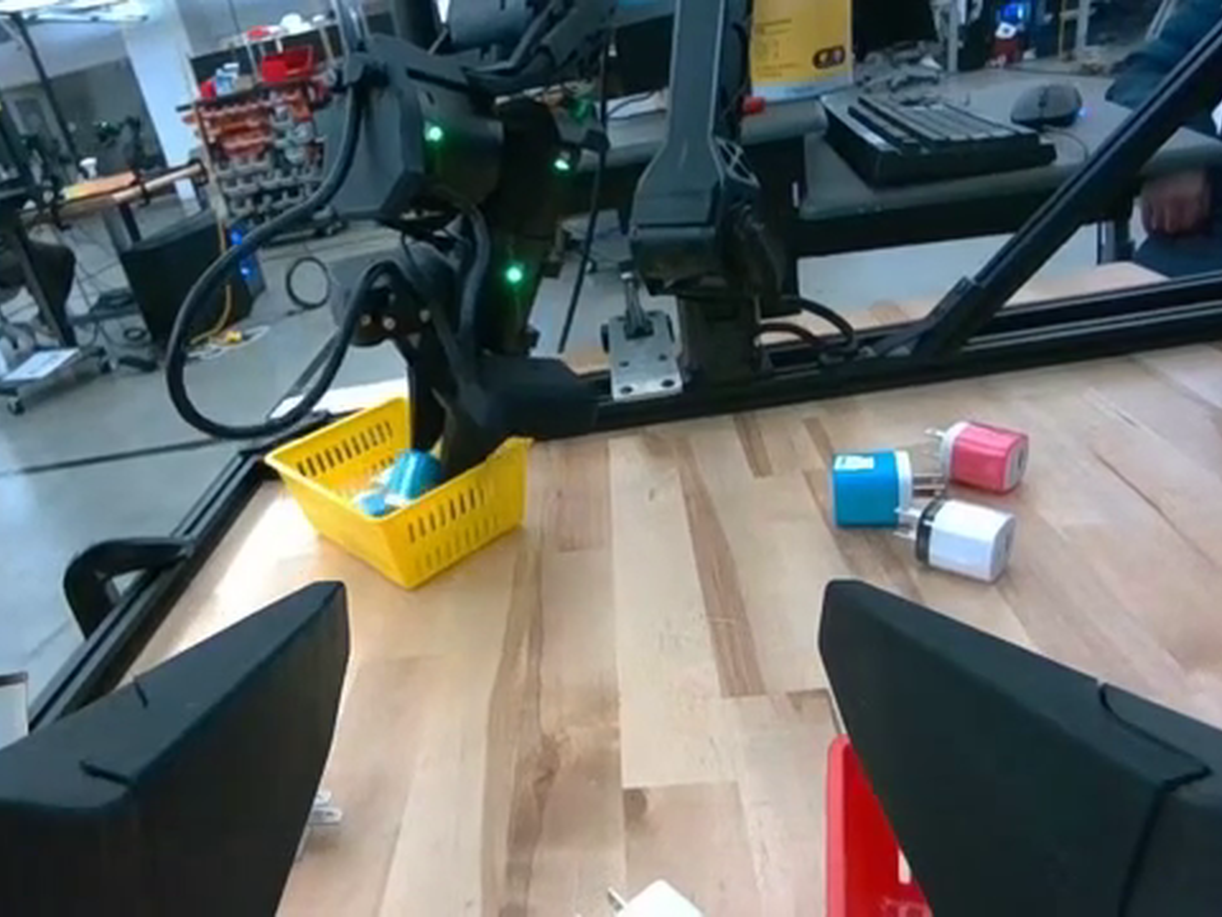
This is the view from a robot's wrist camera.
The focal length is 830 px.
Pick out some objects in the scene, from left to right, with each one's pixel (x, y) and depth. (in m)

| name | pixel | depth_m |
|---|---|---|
| standing desk | [118, 194] | 4.293 |
| red plastic object | [864, 864] | 0.246 |
| blue charger | [869, 490] | 0.415 |
| black keyboard | [889, 143] | 0.798 |
| white charger | [950, 536] | 0.372 |
| red charger | [973, 454] | 0.428 |
| black computer mouse | [1042, 105] | 0.876 |

